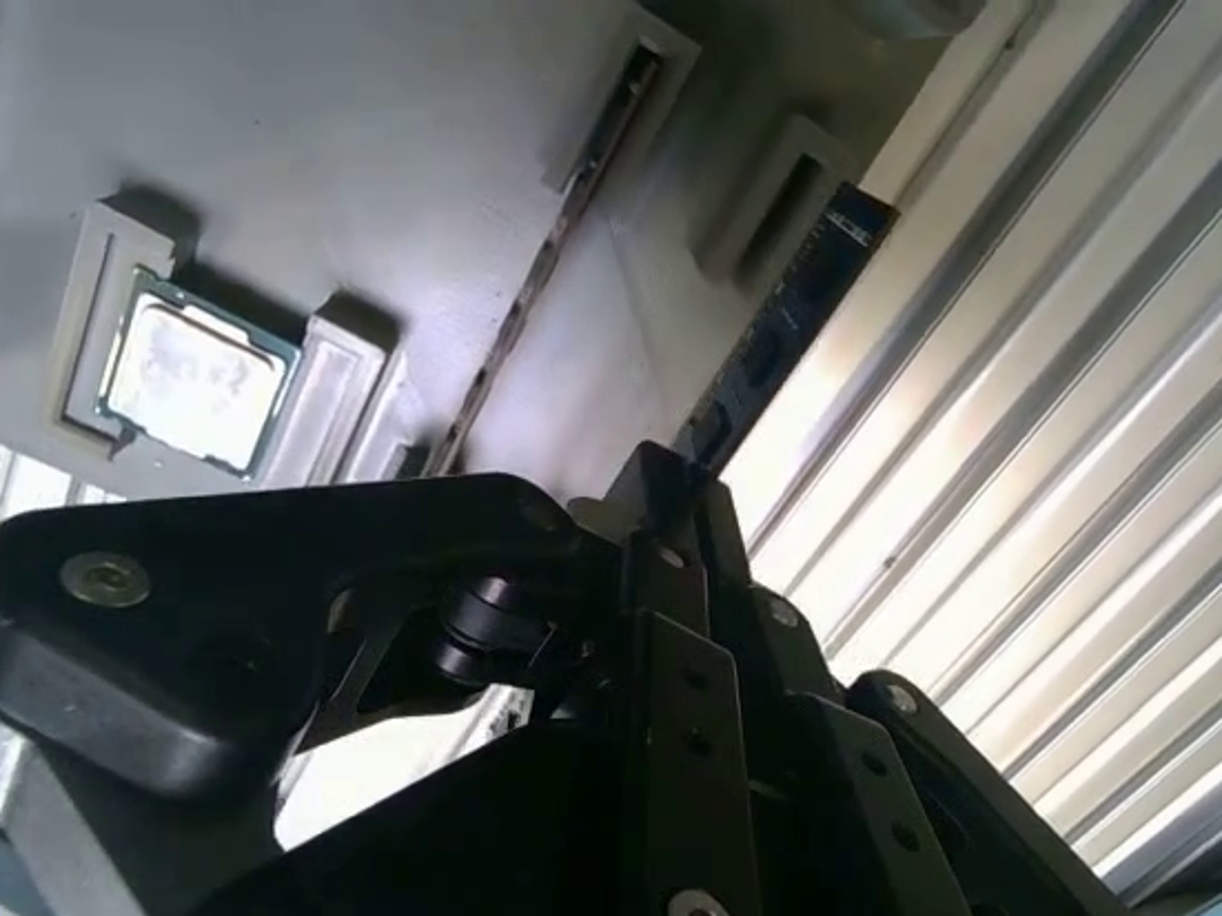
Question: wondering how long the ram is
A. 77 mm B. 50 mm C. 32 mm
Answer: B.

